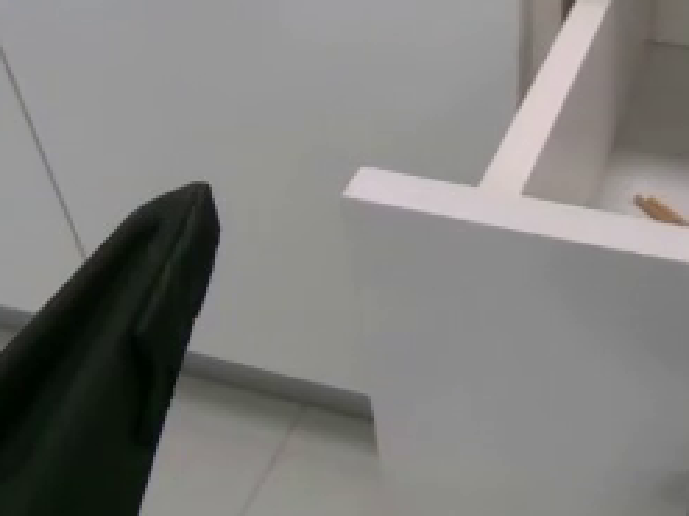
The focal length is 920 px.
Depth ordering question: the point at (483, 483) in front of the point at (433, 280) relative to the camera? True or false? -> False.
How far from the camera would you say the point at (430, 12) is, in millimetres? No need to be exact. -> I'd say 520 millimeters.
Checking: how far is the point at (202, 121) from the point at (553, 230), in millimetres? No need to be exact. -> Roughly 394 millimeters in a straight line.
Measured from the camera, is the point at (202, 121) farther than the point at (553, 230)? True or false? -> True.
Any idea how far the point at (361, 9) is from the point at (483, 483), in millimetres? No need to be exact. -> It comes to 289 millimeters.
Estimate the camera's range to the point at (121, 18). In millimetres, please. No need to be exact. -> Close to 614 millimeters.
